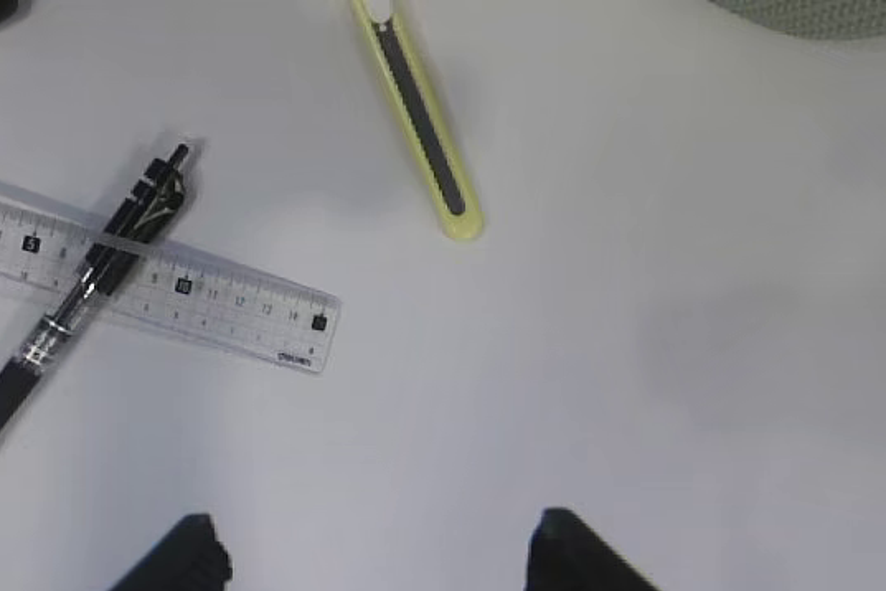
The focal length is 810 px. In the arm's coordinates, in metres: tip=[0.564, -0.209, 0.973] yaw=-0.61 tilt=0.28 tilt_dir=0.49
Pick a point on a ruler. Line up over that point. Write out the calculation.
Ruler: at (220, 304)
Where the gripper would land: (299, 348)
Error right in the picture ≈ -0.028 m
Error up in the picture ≈ 0.017 m
Picture right, in the arm's axes = (cos(yaw), sin(yaw)) = (cos(-0.61), sin(-0.61)) = (0.820, -0.573)
Picture up, in the arm's axes = (-sin(yaw), cos(yaw)) = (0.573, 0.820)
Move = error right * picture right + error up * picture up = -0.028 * (0.820, -0.573) + 0.017 * (0.573, 0.820) = (-0.013, 0.030) m
New position = tip + move = (0.564, -0.209) + (-0.013, 0.030) = (0.551, -0.179) m
Length of the move = sqrt((-0.013)^2 + 0.030^2) = 0.033 m
Lined up before moving (within 0.02 m)? 0.033 >= 0.02, so no
